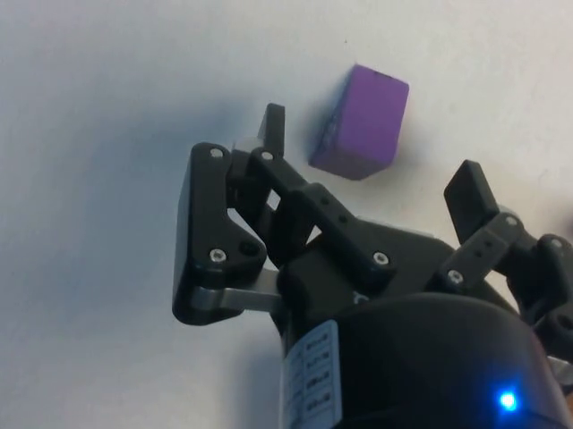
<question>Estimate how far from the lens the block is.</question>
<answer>roughly 25.5 cm</answer>
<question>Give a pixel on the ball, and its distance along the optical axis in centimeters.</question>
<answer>not in this picture</answer>
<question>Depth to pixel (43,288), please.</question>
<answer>roughly 34.6 cm</answer>
